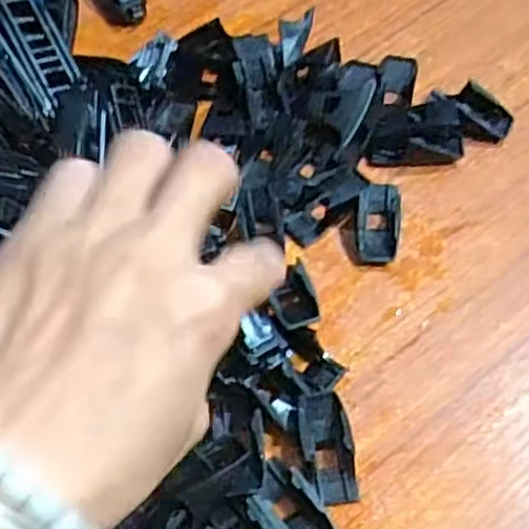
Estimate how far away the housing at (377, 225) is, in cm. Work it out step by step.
Edge pixels: (381, 183), (374, 265)
True size ≈ 3.6 cm
Apparent size = √((381 − 374)² + (265 − 183)²) = 82 px
Focal length ≈ 740 px
Distance from the camera = focal length × true size ÷ apparent size = 740 × 3.6 ÷ 82 = 32.5 cm
